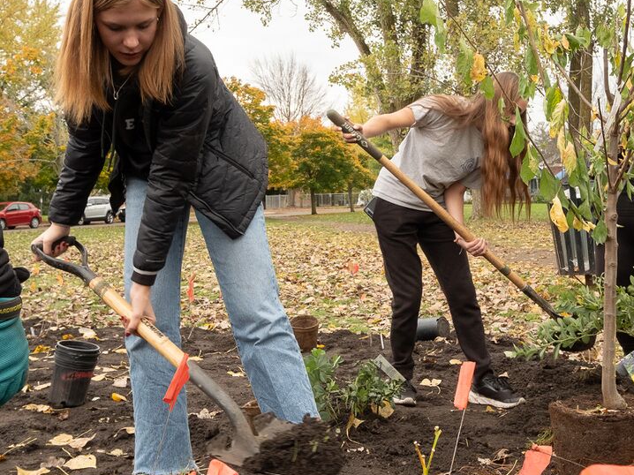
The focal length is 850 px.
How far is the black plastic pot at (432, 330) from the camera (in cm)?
620.7
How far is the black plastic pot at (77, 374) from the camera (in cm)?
468.0
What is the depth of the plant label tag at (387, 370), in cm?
445.3
